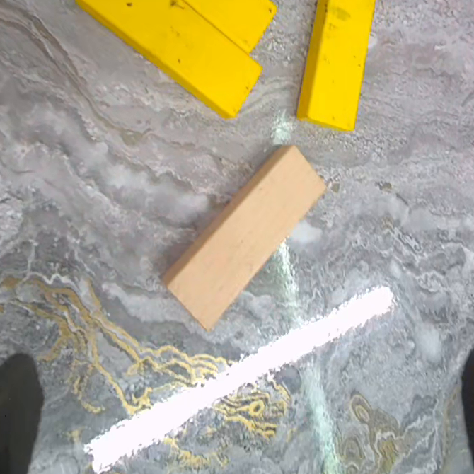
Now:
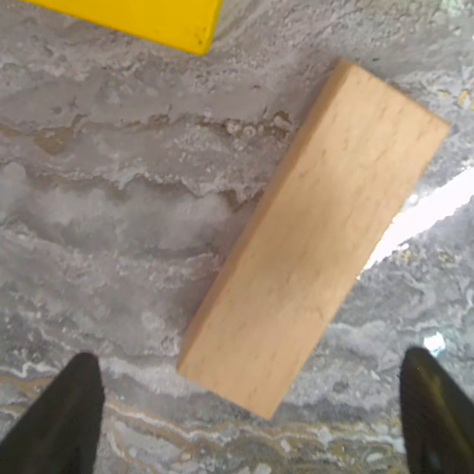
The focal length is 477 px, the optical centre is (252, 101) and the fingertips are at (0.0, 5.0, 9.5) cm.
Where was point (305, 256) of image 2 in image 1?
[245, 242]
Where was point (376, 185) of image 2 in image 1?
[286, 212]
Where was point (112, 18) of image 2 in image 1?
[201, 86]
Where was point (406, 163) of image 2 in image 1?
[301, 205]
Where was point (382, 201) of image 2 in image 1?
[286, 223]
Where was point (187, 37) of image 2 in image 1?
[231, 107]
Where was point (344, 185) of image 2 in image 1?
[275, 203]
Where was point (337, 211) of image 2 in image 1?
[267, 220]
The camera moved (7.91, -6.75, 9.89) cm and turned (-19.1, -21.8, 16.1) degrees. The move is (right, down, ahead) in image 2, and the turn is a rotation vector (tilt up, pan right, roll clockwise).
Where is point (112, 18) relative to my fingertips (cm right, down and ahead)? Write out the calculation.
Same point in image 1: (201, 86)
Lens distortion: small
With the camera's turn undone = (201, 86) rotated by (19.1, 21.8, -16.1) degrees = (361, -95)
Parallax in x = 361 - 112 = 249 px
Pixels from centre = 361 - 252 = 109 px
Depth = (focal length * move right - pixels from centre * move ahead) / parallax = (477 * 7.91 - 109 * 9.89) / 249 = (3773.07 - 1078.01) / 249 = 2695.06 / 249 = 10.8 cm
Right of the camera = (x - centre x) * depth / focal length = (112 - 252) * 10.8 / 477 = -3.2 cm
Down from the camera = (y - centre y) * depth / focal length = (18 - 101) * 10.8 / 477 = -1.9 cm
Offset = (right, down, depth) - fingertips = (-3.2, -1.9, 10.8) - (0.0, 5.0, 9.5) = (-3.2, -6.9, 1.3) cm
If I closed now, would that point be between the fingertips? no
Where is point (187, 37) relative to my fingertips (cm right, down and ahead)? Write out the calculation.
Same point in image 1: (231, 107)
Lens distortion: small
With the camera's turn undone = (231, 107) rotated by (19.1, 21.8, -16.1) degrees = (400, -83)
Parallax in x = 400 - 187 = 213 px
Pixels from centre = 400 - 252 = 148 px
Depth = (focal length * move right - pixels from centre * move ahead) / parallax = (477 * 7.91 - 148 * 9.89) / 213 = (3773.07 - 1463.72) / 213 = 2309.35 / 213 = 10.8 cm
Right of the camera = (x - centre x) * depth / focal length = (187 - 252) * 10.8 / 477 = -1.5 cm
Down from the camera = (y - centre y) * depth / focal length = (37 - 101) * 10.8 / 477 = -1.4 cm
Offset = (right, down, depth) - fingertips = (-1.5, -1.4, 10.8) - (0.0, 5.0, 9.5) = (-1.5, -6.4, 1.3) cm
If I closed now, would that point be between the fingertips? no
